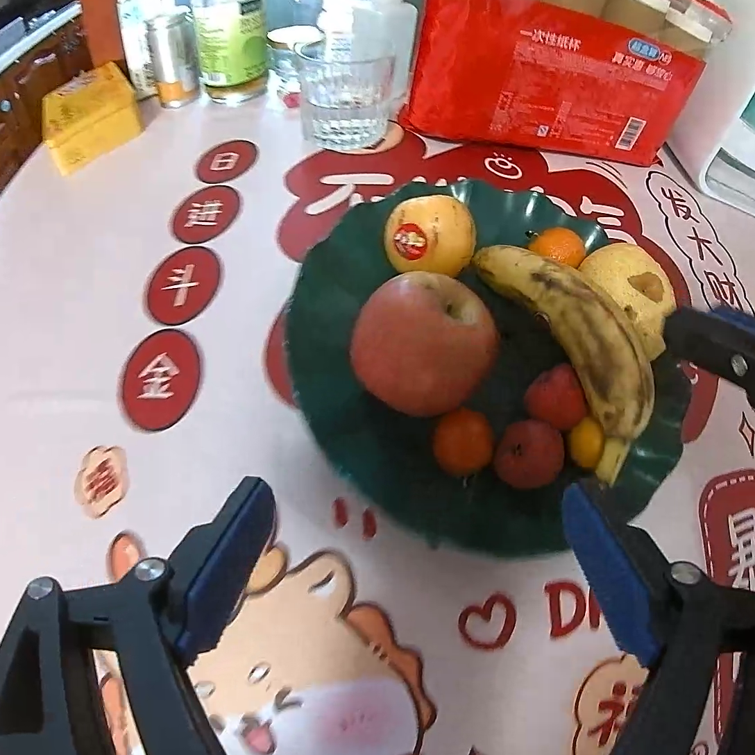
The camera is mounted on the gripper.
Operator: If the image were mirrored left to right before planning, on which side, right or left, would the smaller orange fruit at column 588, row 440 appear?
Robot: left
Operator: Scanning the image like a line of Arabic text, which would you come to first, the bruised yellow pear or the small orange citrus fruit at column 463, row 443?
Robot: the bruised yellow pear
